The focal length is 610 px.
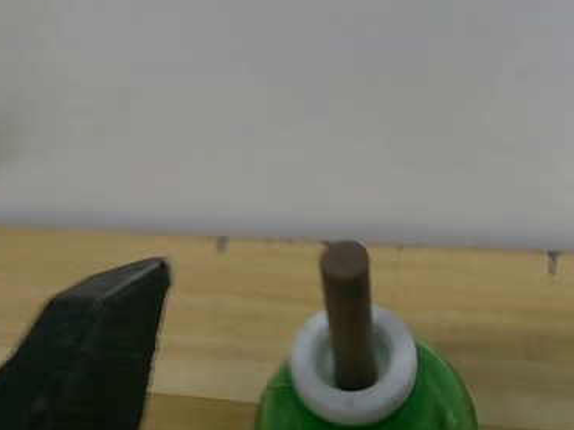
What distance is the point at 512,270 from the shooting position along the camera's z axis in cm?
17.6

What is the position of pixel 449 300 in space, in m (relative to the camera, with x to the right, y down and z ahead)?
(0.047, 0.025, 0.172)

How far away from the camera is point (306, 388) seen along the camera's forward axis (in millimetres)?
103

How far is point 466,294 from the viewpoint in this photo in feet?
0.57

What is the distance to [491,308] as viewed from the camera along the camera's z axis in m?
0.17

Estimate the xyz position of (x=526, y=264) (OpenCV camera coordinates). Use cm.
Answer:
(7.2, 1.5, 17.8)

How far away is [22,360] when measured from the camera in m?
0.07

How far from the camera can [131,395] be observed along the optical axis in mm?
78

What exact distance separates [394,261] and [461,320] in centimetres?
2.9

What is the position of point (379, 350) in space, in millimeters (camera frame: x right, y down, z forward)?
(16, 23, 104)

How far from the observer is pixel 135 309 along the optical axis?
0.259 feet

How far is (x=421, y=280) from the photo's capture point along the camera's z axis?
0.18 metres

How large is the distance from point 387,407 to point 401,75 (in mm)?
99

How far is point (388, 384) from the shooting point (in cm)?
10.1
